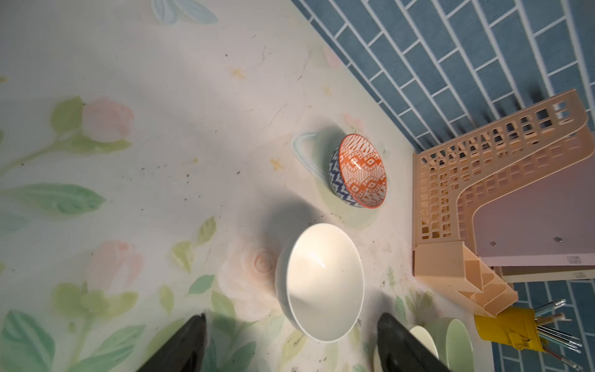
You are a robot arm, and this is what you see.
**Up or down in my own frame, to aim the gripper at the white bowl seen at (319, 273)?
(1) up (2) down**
2

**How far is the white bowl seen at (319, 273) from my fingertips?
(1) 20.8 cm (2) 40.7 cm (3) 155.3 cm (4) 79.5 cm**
1

